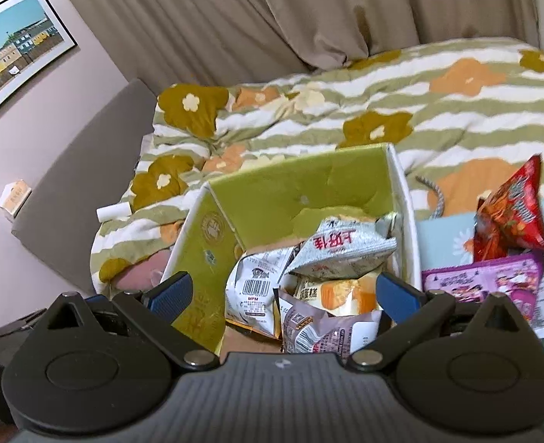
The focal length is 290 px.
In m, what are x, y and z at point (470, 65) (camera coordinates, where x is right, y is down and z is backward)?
(0.674, -0.525, -0.691)

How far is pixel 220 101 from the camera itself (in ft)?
3.551

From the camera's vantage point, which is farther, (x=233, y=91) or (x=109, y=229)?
(x=233, y=91)

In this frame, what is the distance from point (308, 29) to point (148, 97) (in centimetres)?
93.4

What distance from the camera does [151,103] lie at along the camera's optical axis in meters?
1.398

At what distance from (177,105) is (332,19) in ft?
2.470

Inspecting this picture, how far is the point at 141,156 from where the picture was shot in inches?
49.45

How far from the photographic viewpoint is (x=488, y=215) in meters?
0.233

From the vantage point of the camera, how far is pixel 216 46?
1221mm

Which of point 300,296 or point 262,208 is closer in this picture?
point 300,296

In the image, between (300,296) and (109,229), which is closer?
(300,296)

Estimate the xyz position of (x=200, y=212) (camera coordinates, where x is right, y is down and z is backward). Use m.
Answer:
(-0.091, -0.011, -0.360)

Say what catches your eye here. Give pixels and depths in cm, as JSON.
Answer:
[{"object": "orange cake packet", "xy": [335, 295], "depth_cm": 27.4}, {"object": "purple packet", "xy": [481, 282], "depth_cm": 20.0}, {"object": "mauve packet", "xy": [328, 333], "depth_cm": 19.5}, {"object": "white barcoded packet", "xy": [257, 289], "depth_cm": 30.0}, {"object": "green-lined cardboard box", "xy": [297, 197], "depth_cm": 37.1}, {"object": "red packet", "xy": [512, 212], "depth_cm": 20.2}]

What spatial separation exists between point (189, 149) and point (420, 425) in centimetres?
115.6

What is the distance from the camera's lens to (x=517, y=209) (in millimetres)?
197

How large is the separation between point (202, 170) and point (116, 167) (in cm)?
47.5

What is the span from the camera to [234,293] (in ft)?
1.000

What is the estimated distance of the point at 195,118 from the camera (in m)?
1.079
